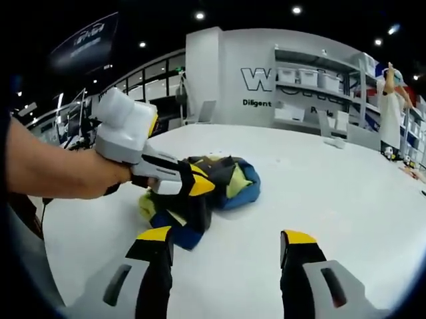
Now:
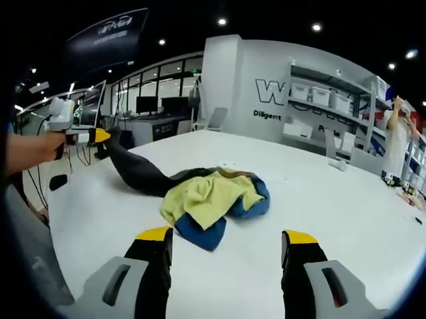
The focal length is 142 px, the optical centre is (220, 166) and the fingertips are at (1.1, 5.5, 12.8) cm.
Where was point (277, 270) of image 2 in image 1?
[275, 266]
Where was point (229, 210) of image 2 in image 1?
[214, 200]
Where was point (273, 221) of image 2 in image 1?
[265, 207]
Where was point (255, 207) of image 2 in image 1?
[242, 194]
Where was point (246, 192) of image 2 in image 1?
[232, 178]
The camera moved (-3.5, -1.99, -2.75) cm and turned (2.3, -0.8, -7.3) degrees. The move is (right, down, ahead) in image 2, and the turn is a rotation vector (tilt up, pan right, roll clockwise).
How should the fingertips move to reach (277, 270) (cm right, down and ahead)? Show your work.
Match in image 1: (275, 266)
Lens distortion: too large to triangulate
Estimated depth ≈ 16.3 cm
Right of the camera ≈ 9.1 cm
Down from the camera ≈ 16.5 cm
From the fingertips = (right, down, depth) - fingertips = (9.1, 16.5, 16.3) - (1.1, 5.5, 12.8) = (8.0, 11.0, 3.5) cm
Would closing now pinch that exact spot? no
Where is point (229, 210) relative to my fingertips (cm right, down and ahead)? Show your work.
Match in image 1: (214, 200)
Lens distortion: small
Corrected for the turn = (214, 200) rotated by (-2.3, 0.8, 7.3) degrees = (211, 205)
Shift in x = 211 - 229 = -18 px
Pixels from centre = 211 - 220 = -9 px
Depth = (focal length * move right - pixels from centre * move ahead) / shift = (142 * (-3.5) - (-9) * (-2.75)) / (-18) = (-497 - 24.75) / (-18) = -521.75 / (-18) = 29.0 cm
Right of the camera ≈ 2.1 cm
Down from the camera ≈ 9.4 cm
From the fingertips = (right, down, depth) - fingertips = (2.1, 9.4, 29.0) - (1.1, 5.5, 12.8) = (1.0, 3.9, 16.2) cm
Would closing now pinch that exact spot? no
